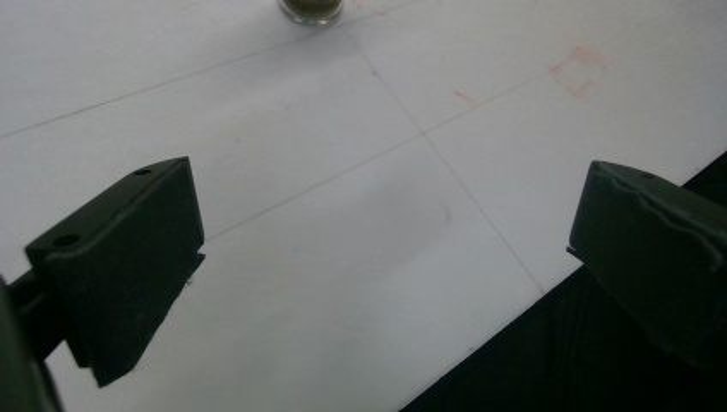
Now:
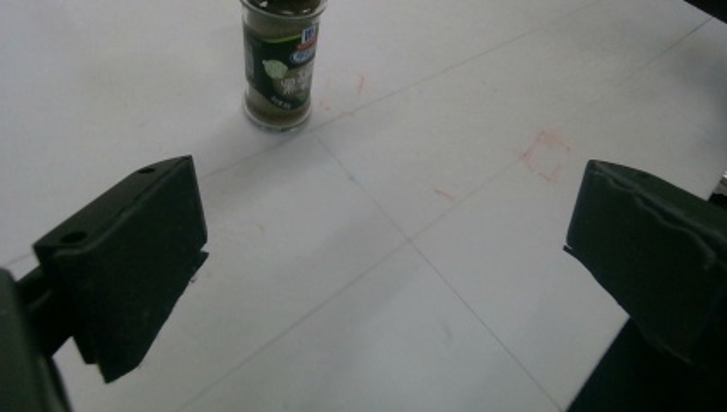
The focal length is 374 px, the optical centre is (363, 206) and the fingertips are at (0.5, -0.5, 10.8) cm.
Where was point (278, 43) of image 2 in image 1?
out of view
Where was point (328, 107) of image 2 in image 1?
[360, 5]
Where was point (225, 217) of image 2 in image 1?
[256, 95]
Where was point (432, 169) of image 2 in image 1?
[457, 72]
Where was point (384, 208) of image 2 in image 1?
[403, 103]
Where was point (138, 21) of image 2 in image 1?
out of view
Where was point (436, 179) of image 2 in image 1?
[458, 82]
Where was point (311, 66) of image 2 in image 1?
out of view
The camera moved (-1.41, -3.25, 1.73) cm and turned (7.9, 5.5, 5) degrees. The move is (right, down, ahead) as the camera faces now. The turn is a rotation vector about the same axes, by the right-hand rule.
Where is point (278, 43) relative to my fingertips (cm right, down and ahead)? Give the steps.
Same point in image 1: out of view, so can't triangulate
Estimated depth ≈ 17.6 cm
Right of the camera = (x - centre x) · depth / focal length = (278 - 363) · 17.6 / 374 = -4.0 cm
Down from the camera = (y - centre y) · depth / focal length = (43 - 206) · 17.6 / 374 = -7.7 cm
Offset = (right, down, depth) - fingertips = (-4.0, -7.7, 17.6) - (0.5, -0.5, 10.8) = (-4.5, -7.2, 6.8) cm
Is that point where the fingertips would close? no
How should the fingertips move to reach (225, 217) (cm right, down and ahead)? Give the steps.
Same point in image 1: (256, 95)
Lens distortion: small
Corrected for the turn = (256, 95) rotated by (-7.9, -5.5, -5) degrees = (213, 158)
Shift in y = 158 - 217 = -59 px
Pixels from centre = 158 - 206 = -48 px
Depth = (focal length · move down - pixels from centre · move ahead) / shift = (374 · (-3.25) - (-48) · 1.73) / (-59) = (-1215.5 - (-83.04)) / (-59) = -1132.46 / (-59) = 19.2 cm
Right of the camera = (x - centre x) · depth / focal length = (225 - 363) · 19.2 / 374 = -7.1 cm
Down from the camera = (y - centre y) · depth / focal length = (217 - 206) · 19.2 / 374 = 0.6 cm
Offset = (right, down, depth) - fingertips = (-7.1, 0.6, 19.2) - (0.5, -0.5, 10.8) = (-7.6, 1.1, 8.4) cm
Is that point where the fingertips would close? no
